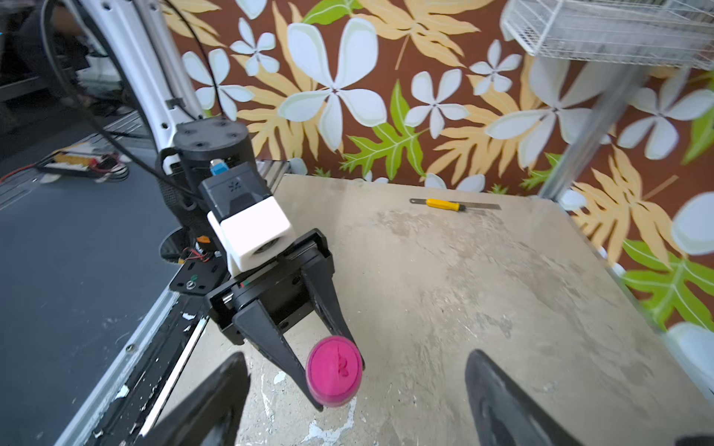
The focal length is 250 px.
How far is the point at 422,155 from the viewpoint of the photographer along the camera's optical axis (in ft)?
2.173

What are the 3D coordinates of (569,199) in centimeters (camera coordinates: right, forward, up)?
(55.8, 65.0, 5.6)

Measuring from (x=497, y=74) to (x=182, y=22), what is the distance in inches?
25.84

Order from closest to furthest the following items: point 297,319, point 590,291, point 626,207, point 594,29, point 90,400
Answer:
point 297,319, point 90,400, point 594,29, point 590,291, point 626,207

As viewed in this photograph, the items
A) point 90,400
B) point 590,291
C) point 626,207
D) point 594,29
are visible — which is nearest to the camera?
point 90,400

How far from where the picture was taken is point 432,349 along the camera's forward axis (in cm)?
36.4

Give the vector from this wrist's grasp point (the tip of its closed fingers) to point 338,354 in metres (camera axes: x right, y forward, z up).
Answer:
(-0.011, 0.055, -0.023)

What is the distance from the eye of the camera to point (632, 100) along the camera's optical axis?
0.515 meters

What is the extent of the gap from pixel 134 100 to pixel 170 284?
0.888 feet

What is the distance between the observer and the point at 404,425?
299 mm

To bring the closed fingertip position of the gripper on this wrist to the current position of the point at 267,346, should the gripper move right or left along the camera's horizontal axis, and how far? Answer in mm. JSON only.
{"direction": "left", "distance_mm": 59}

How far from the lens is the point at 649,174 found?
0.474m

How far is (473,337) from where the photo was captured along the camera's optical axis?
381 millimetres

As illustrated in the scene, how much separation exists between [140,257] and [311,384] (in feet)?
1.554

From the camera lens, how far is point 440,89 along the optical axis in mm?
558

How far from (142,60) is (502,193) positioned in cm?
79.4

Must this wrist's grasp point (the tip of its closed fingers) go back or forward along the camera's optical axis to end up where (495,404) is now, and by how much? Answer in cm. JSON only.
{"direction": "back", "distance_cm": 2.0}

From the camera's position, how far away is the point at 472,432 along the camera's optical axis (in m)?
0.299

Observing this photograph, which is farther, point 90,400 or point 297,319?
point 90,400

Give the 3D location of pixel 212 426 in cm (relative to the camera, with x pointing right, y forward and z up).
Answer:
(-4.3, 7.4, -5.6)

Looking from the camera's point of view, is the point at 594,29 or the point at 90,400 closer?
the point at 90,400

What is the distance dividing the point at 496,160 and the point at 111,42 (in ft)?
2.399

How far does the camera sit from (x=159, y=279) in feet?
1.373

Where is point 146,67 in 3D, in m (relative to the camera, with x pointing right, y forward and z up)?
(-0.199, 0.238, 0.138)

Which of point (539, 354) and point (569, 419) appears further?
point (539, 354)

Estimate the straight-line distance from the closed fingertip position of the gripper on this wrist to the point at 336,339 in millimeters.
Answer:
63

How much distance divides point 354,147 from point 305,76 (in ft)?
0.625
